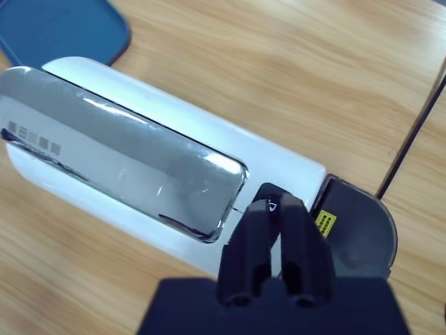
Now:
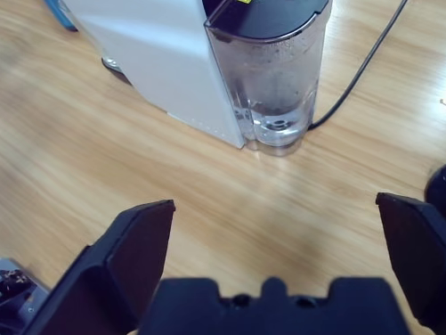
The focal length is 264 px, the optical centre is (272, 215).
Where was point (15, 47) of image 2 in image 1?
out of view
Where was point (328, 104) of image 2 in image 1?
hidden
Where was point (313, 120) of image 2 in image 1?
hidden
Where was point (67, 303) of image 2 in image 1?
on the gripper
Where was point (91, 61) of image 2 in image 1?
hidden
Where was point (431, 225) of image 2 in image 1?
on the gripper
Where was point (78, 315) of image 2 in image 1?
on the gripper
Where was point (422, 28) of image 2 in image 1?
out of view
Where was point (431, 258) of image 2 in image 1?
on the gripper
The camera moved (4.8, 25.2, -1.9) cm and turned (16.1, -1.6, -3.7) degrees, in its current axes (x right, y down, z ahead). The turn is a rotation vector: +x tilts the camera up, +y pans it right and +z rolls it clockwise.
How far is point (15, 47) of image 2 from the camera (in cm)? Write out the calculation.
In image 1: out of view, so can't triangulate
Depth: about 45.0 cm
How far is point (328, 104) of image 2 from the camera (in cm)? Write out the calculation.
In image 1: hidden, so can't triangulate
Depth: about 36.0 cm
